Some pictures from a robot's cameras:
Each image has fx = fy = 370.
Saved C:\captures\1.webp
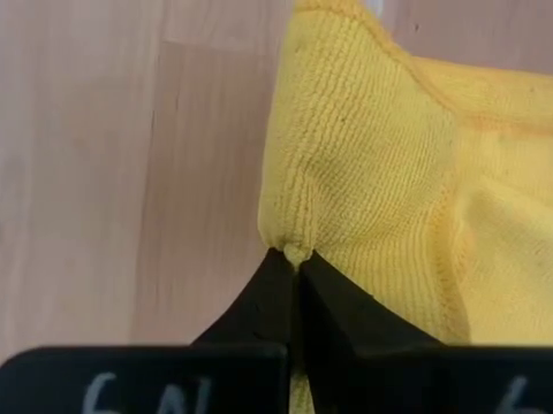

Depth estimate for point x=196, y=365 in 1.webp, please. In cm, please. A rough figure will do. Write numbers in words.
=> Four centimetres.
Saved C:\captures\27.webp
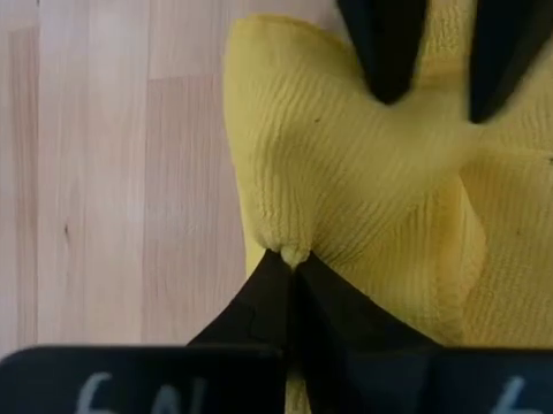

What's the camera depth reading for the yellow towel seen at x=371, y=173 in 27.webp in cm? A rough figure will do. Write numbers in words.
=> Ten centimetres.
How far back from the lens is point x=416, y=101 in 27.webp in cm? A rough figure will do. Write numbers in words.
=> Eleven centimetres.
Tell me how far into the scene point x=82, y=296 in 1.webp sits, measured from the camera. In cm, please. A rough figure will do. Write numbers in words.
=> Sixteen centimetres.
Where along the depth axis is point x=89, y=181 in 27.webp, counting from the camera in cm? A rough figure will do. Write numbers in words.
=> Twenty-one centimetres.
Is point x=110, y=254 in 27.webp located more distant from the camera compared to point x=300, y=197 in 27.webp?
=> Yes.
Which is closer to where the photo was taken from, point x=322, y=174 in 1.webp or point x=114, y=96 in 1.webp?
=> Point x=322, y=174 in 1.webp.
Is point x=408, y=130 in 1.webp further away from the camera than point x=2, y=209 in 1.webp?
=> No.
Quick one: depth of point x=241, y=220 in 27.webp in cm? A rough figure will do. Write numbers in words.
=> Seventeen centimetres.
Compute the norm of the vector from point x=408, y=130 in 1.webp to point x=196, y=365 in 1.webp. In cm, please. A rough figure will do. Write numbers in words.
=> Eleven centimetres.
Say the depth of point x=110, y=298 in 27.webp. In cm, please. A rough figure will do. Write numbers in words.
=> Twenty centimetres.
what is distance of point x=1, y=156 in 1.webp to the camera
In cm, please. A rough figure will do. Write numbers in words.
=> Fifteen centimetres.
